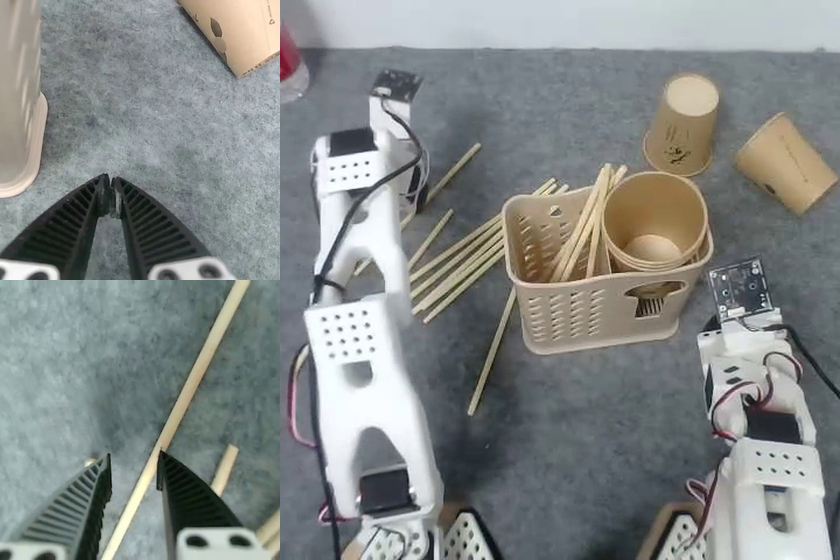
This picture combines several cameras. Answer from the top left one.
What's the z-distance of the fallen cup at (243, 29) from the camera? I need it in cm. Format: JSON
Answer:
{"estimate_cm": 19.7}
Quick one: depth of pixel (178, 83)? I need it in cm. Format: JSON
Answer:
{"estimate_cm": 21.1}
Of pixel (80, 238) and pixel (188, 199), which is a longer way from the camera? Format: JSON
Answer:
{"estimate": "pixel (188, 199)"}
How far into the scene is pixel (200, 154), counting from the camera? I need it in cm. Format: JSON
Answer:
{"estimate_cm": 19.5}
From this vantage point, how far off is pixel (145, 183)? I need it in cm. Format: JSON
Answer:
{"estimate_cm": 17.5}
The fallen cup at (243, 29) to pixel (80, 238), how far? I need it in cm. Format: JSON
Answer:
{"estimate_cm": 18.4}
